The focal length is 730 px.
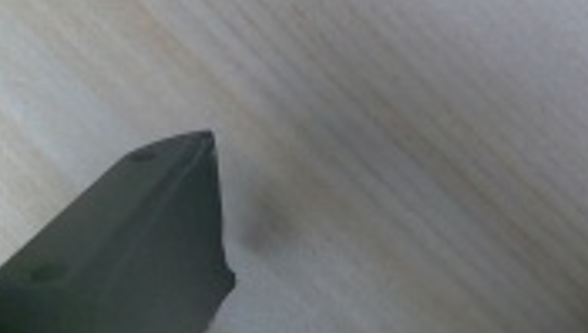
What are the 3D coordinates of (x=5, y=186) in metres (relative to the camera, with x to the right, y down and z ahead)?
(-0.045, 0.003, 0.127)

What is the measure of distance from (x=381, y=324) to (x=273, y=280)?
1.8 centimetres

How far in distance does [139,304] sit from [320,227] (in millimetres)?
41

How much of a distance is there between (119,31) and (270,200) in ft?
0.114

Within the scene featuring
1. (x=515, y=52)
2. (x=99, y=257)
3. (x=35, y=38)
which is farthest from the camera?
(x=35, y=38)

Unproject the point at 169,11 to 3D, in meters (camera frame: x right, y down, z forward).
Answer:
(-0.018, -0.024, 0.115)

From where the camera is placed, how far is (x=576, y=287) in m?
0.103

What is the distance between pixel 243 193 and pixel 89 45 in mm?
33

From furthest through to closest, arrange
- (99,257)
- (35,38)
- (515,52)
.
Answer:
(35,38) → (515,52) → (99,257)

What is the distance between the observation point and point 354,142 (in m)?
0.110

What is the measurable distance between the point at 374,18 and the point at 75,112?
0.050m

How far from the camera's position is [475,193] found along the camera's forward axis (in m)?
0.105

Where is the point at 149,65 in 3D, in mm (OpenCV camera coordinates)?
(-21, -16, 117)

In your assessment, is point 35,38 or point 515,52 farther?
point 35,38

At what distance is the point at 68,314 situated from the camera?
6.8 cm

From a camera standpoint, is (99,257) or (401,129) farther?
(401,129)

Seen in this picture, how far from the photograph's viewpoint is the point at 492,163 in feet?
0.341

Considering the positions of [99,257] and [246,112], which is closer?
[99,257]

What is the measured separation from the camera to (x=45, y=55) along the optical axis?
12.2 cm

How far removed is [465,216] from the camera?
106 millimetres

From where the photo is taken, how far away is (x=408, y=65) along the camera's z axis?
106 millimetres

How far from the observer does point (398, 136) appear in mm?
107
